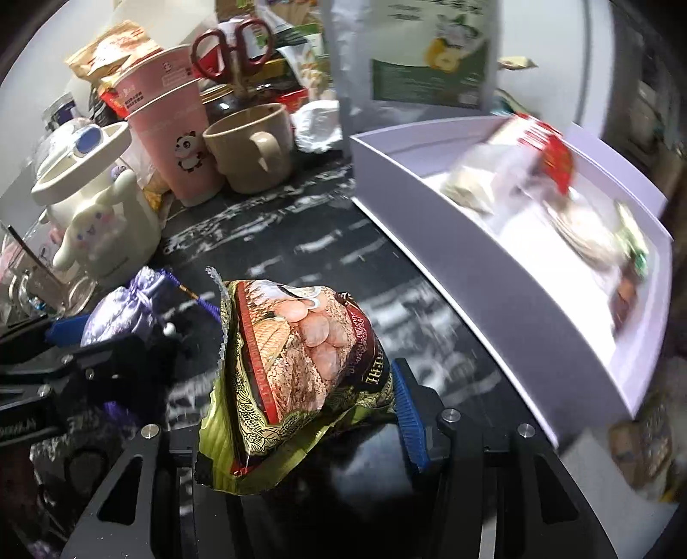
Of the spot at (456, 344) and the spot at (312, 224), the one farther from the camera is the spot at (312, 224).
The scene depth at the spot at (216, 159) is 21 cm.
Of the spot at (386, 325) and the spot at (467, 370), the more distant from the viewpoint is the spot at (386, 325).
